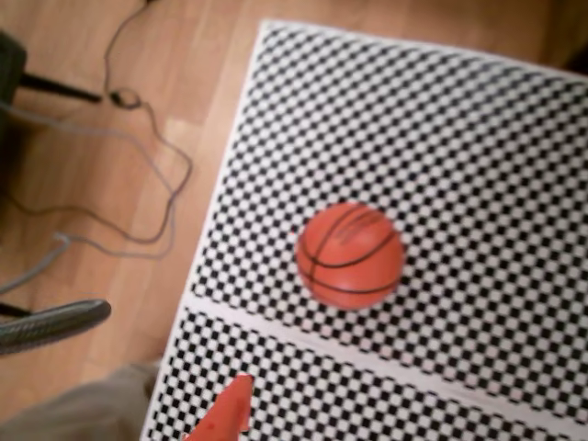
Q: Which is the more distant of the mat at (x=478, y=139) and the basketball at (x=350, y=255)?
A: The mat
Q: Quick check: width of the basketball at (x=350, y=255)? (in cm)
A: About 5.5 cm
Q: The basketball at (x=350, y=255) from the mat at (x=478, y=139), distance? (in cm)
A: About 12.9 cm
